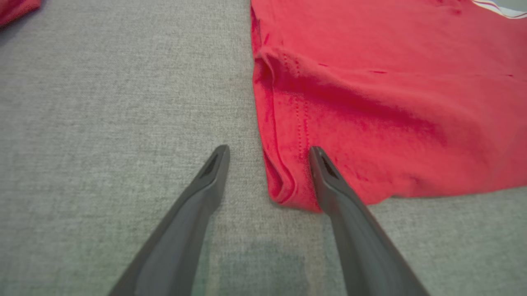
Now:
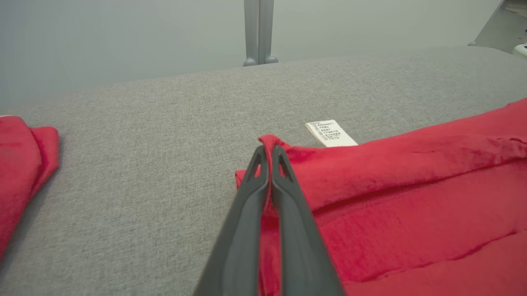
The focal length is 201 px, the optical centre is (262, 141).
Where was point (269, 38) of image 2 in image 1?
out of view
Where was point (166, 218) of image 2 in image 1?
[139, 72]
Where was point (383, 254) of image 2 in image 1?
[382, 167]
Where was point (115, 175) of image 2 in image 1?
[95, 25]
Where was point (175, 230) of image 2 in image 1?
[145, 85]
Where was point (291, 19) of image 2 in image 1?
out of view
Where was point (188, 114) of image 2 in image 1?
out of view
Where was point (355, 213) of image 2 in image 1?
[362, 121]
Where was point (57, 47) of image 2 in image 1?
out of view
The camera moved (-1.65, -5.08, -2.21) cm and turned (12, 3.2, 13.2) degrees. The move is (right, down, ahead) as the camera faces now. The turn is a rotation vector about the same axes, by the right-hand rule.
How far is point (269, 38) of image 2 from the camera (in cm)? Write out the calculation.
Same point in image 1: out of view, so can't triangulate
Depth ≈ 57.7 cm
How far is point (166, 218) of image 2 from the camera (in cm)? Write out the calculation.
Same point in image 1: (139, 72)
Lens distortion: small
Corrected for the turn = (139, 72) rotated by (-12, -3.2, -13.2) degrees = (120, 145)
Shift in y = 145 - 218 = -73 px
Pixels from centre = 145 - 141 = 4 px
Depth = (focal length · move down - pixels from centre · move ahead) / shift = (201 · (-5.08) - 4 · (-2.21)) / (-73) = (-1021.08 - (-8.84)) / (-73) = -1012.24 / (-73) = 13.9 cm
